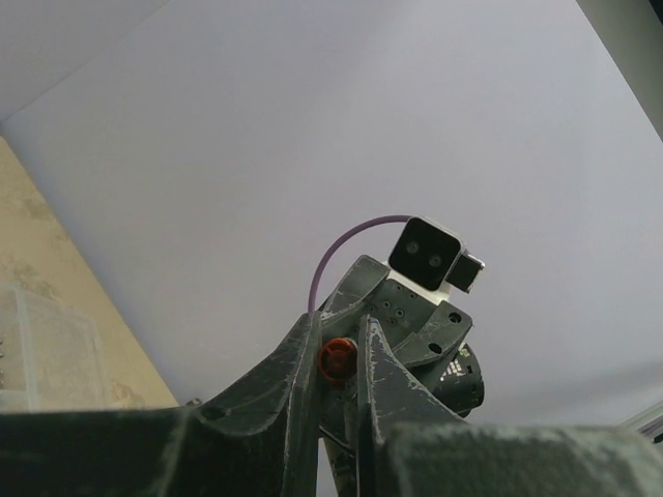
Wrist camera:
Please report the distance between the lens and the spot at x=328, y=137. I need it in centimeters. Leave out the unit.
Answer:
75.4
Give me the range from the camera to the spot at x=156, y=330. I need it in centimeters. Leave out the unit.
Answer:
82.5
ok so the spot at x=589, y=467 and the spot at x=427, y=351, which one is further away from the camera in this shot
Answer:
spot at x=427, y=351
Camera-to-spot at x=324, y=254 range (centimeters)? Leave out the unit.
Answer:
77.2
